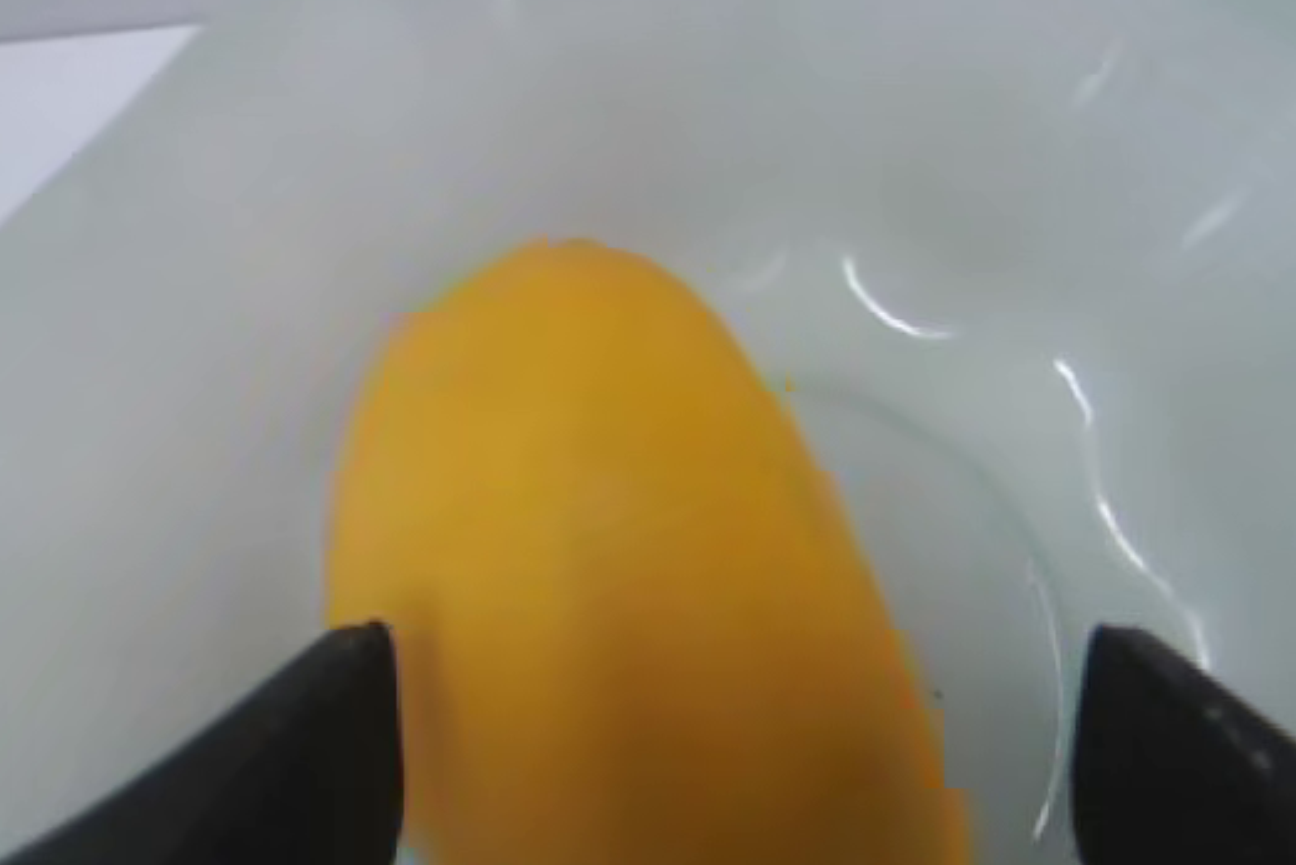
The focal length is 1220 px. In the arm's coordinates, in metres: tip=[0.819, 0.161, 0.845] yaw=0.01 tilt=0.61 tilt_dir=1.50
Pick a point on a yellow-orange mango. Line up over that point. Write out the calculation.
Yellow-orange mango: at (633, 655)
Where the gripper would land: (730, 748)
Error right in the image ≈ -0.011 m
Error up in the image ≈ 0.009 m
Image right, in the arm's axes = (cos(yaw), sin(yaw)) = (cos(0.01), sin(0.01)) = (1.000, 0.010)
Image up, in the arm's axes = (-sin(yaw), cos(yaw)) = (-0.010, 1.000)
Move = error right × image right + error up × image up = -0.011 × (1.000, 0.010) + 0.009 × (-0.010, 1.000) = (-0.011, 0.009) m
Target = tip + move = (0.819, 0.161) + (-0.011, 0.009) = (0.808, 0.170) m
Distance to move = √((-0.011)² + 0.009²) = 0.014 m
Lined up to begin with (within 0.02 m)? 0.014 < 0.02, so yes
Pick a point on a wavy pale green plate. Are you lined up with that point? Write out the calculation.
Wavy pale green plate: at (1153, 209)
Where the gripper would land: (730, 748)
Error right in the image ≈ 0.058 m
Error up in the image ≈ 0.069 m
Image right, in the arm's axes = (cos(yaw), sin(yaw)) = (cos(0.01), sin(0.01)) = (1.000, 0.010)
Image up, in the arm's axes = (-sin(yaw), cos(yaw)) = (-0.010, 1.000)
Move = error right × image right + error up × image up = 0.058 × (1.000, 0.010) + 0.069 × (-0.010, 1.000) = (0.057, 0.070) m
Target = tip + move = (0.819, 0.161) + (0.057, 0.070) = (0.876, 0.231) m
Distance to move = √(0.057² + 0.070²) = 0.090 m
Lined up (within 0.02 m)? 0.090 ≥ 0.02, so no
